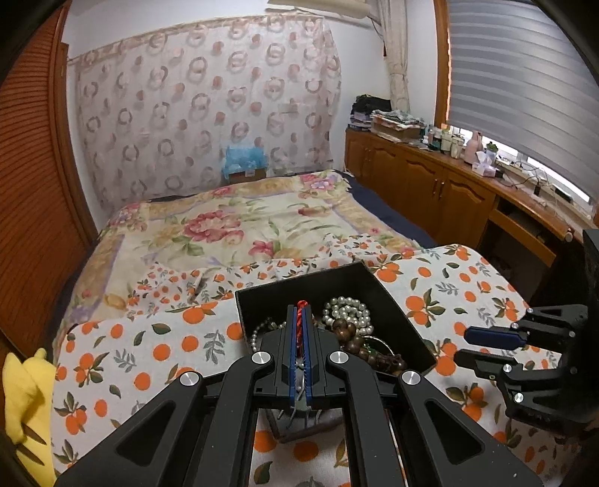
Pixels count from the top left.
Give an estimate of the distance between the spot at column 420, row 127 and the spot at column 112, row 288. Measure in m.
Answer: 2.06 m
Roughly how far is the spot at column 179, row 315 from the spot at column 326, row 87 in the actual scene? Measure in m.
Answer: 2.11 m
I'd like the distance from the camera to the spot at column 149, row 397. Measure in m.
Answer: 0.15 m
